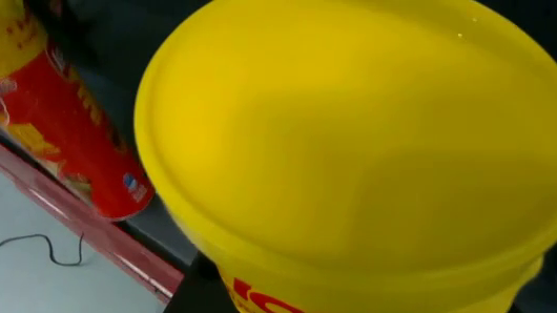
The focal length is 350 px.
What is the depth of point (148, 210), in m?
0.357
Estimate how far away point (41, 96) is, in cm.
22.2
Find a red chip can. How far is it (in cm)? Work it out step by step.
Pixel: (23, 85)
Edge pixels: (12, 137), (83, 82)
Size in pixels = sqrt((83 - 12)**2 + (137 - 82)**2) = 90 px
Real size ~ 5.9 cm
Distance = focal length * real size / size in pixels = 350 * 5.9 / 90 = 22.9 cm
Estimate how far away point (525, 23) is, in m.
0.291
